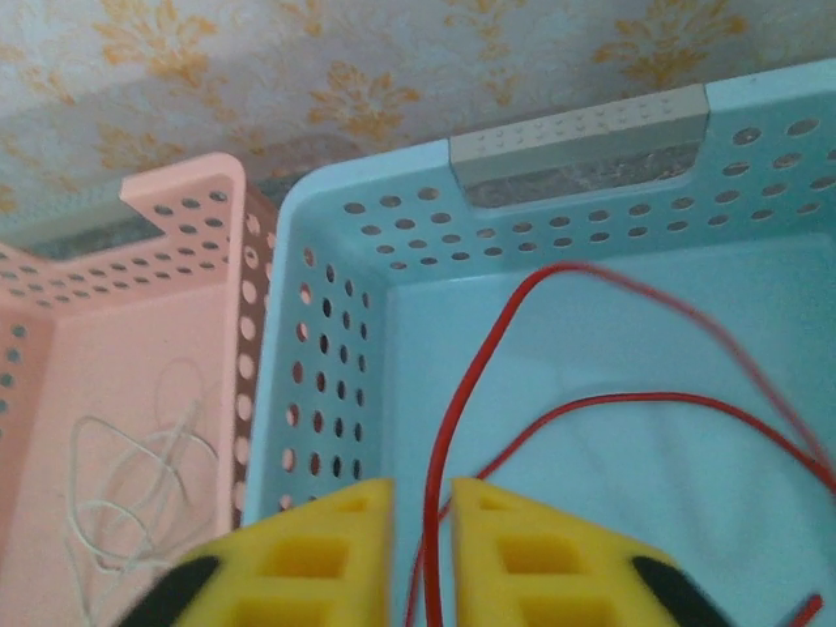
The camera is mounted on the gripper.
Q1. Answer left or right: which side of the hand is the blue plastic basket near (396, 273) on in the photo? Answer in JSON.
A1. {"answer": "left"}

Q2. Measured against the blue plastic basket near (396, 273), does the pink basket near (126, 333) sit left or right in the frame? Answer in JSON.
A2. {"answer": "left"}

